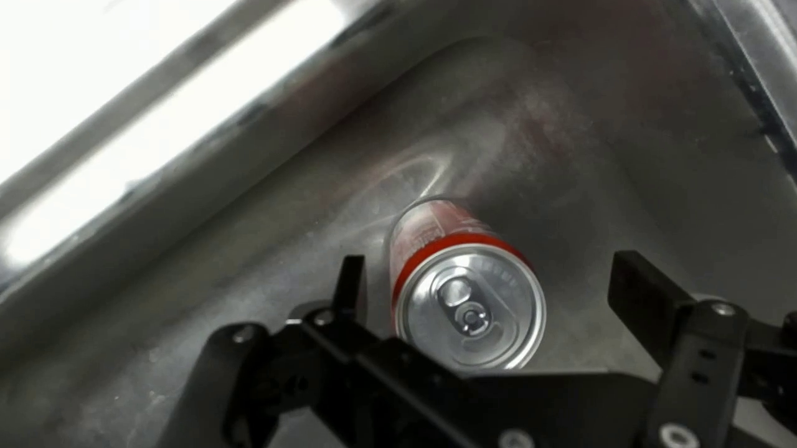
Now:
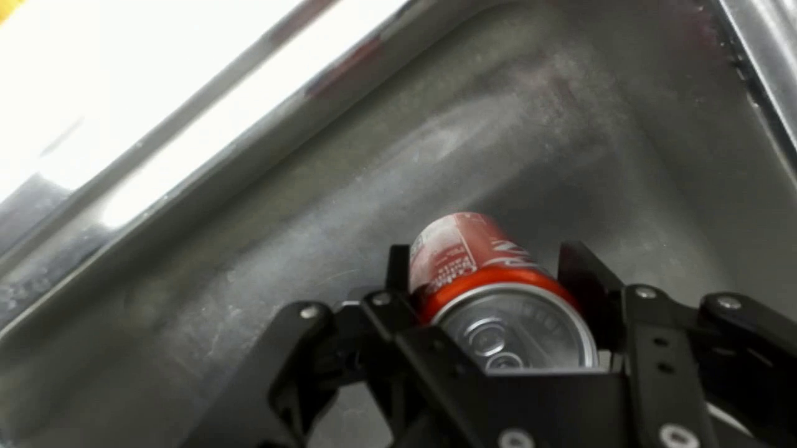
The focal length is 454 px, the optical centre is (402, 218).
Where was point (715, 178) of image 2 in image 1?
[716, 228]
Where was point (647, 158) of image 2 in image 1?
[629, 207]
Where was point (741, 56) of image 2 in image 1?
[755, 85]
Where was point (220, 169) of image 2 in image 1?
[116, 227]
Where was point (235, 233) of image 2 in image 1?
[159, 302]
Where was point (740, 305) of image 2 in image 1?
on the gripper
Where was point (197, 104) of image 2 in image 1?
[80, 140]
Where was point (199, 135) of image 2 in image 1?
[84, 183]
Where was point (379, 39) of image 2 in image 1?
[326, 62]
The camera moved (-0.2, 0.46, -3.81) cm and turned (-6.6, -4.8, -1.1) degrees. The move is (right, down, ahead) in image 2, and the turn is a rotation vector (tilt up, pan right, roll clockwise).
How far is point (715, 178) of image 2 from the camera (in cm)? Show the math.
Match in image 1: (716, 228)
Lens distortion: small
Without the rotation = (716, 228) rotated by (6.6, 4.8, 1.1) degrees = (777, 181)
Disparity in x = 777 − 715 = 62 px
Pixels from centre = 777 − 402 = 375 px
Depth = (focal length × move right − pixels from centre × move ahead) ÷ disparity = (454 × (-0.2) − 375 × (-3.81)) ÷ 62 = (-90.8 − (-1428.75)) ÷ 62 = 1337.95 ÷ 62 = 21.6 cm
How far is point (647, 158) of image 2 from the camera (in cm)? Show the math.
Match in image 1: (629, 207)
Lens distortion: small
Without the rotation = (629, 207) rotated by (6.6, 4.8, 1.1) degrees = (682, 157)
Disparity in x = 682 − 647 = 35 px
Pixels from centre = 682 − 402 = 280 px
Depth = (focal length × move right − pixels from centre × move ahead) ÷ disparity = (454 × (-0.2) − 280 × (-3.81)) ÷ 35 = (-90.8 − (-1066.8)) ÷ 35 = 976 ÷ 35 = 27.9 cm
